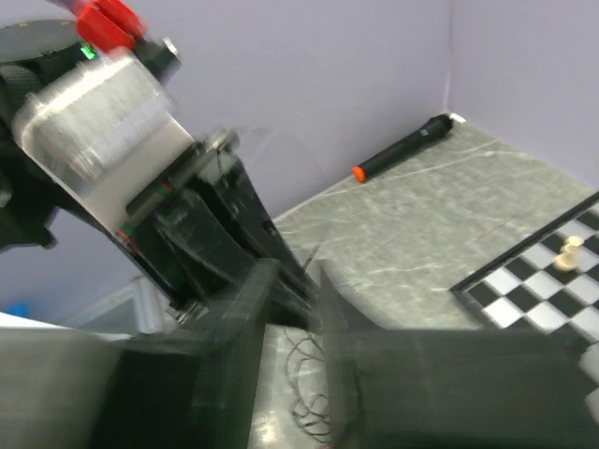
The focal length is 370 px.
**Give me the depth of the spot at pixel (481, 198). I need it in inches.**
Roughly 26.0 in.

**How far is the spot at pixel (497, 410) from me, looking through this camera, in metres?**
Roughly 0.029 m.

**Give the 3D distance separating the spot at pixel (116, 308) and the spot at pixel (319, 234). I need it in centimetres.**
Roughly 42.2 cm.

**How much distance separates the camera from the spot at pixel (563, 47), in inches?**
Roughly 21.8 in.

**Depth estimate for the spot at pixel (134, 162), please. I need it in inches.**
Roughly 5.8 in.

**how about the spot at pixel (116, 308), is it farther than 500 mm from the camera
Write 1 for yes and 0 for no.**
1

